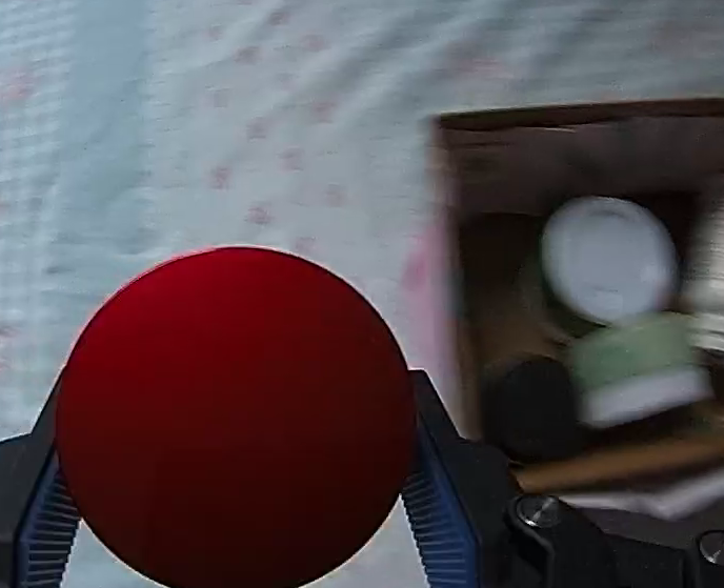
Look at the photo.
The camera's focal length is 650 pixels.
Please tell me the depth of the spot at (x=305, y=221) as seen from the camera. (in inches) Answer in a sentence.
The spot at (x=305, y=221) sits about 15.4in away.
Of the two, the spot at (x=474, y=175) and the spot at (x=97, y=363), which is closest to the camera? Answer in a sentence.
That's the spot at (x=97, y=363).
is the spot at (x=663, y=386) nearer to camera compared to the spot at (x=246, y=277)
no
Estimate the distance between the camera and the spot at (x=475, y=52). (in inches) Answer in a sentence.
It's about 16.5in away.
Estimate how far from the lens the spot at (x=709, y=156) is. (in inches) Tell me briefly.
Looks like 12.9in.
